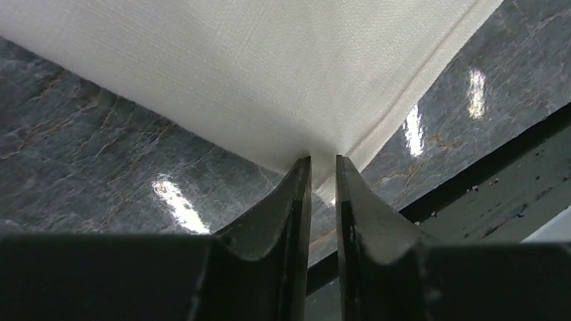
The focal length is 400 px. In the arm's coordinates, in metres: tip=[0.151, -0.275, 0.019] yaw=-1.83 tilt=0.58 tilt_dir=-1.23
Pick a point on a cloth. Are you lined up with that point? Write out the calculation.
Cloth: at (282, 13)
Going straight down, the gripper lands at: (292, 131)
Offset right in the picture ≈ -0.002 m
Offset up in the picture ≈ 0.052 m
Picture right, in the arm's axes = (cos(yaw), sin(yaw)) = (cos(-1.83), sin(-1.83)) = (-0.256, -0.967)
Picture up, in the arm's axes = (-sin(yaw), cos(yaw)) = (0.967, -0.256)
Move = offset right × picture right + offset up × picture up = -0.002 × (-0.256, -0.967) + 0.052 × (0.967, -0.256) = (0.051, -0.011) m
Target = tip + move = (0.151, -0.275) + (0.051, -0.011) = (0.202, -0.286) m
Distance to move = √(0.051² + (-0.011)²) = 0.052 m
Lined up (within 0.02 m)? 0.052 ≥ 0.02, so no
